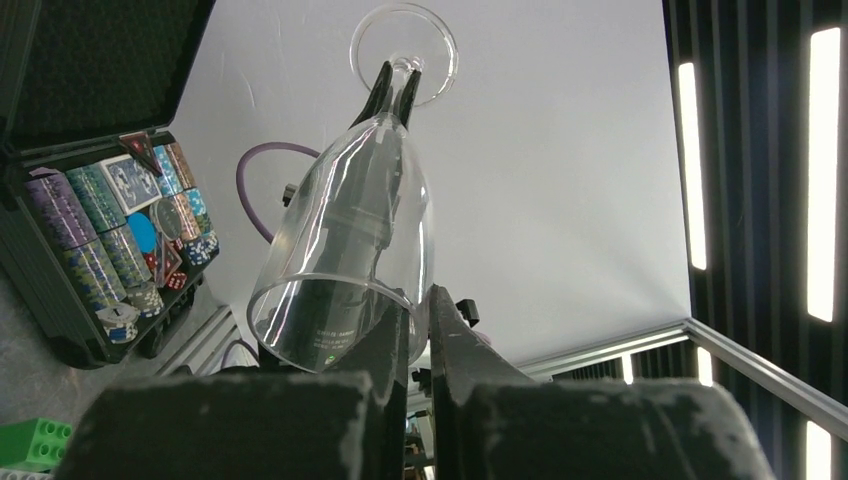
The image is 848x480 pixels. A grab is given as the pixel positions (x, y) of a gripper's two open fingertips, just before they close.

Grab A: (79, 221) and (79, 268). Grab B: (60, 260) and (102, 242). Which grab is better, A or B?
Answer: B

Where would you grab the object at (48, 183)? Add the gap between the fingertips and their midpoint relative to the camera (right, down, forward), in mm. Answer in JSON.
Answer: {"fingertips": [[48, 248], [93, 220]], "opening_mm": 67, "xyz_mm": [-345, -8, 412]}

